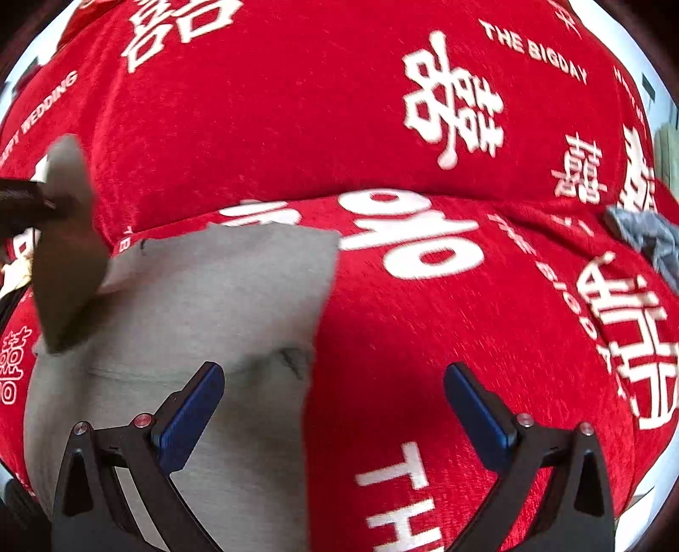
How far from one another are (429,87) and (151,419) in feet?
1.326

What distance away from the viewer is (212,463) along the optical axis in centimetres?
12.3

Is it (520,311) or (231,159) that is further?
(231,159)

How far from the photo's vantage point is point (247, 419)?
0.476 feet

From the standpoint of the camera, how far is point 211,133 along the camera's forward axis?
26.7 cm

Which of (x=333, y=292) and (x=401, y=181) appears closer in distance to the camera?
(x=333, y=292)

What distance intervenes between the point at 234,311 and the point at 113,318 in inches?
6.42

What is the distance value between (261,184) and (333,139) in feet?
0.380

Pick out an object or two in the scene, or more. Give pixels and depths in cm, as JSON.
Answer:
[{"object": "small grey knitted garment", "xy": [204, 306], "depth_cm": 21.4}]

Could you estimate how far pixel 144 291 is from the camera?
239 mm

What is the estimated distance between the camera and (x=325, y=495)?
114mm

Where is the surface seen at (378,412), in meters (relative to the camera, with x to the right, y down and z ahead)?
(0.027, 0.076, 0.148)

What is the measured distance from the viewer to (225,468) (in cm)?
12.2

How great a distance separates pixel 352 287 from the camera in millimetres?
227

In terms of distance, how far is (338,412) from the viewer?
0.149 m

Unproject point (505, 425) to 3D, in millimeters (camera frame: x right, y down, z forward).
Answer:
(54, 43, 62)

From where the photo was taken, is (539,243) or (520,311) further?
(539,243)

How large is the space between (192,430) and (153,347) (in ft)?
0.497
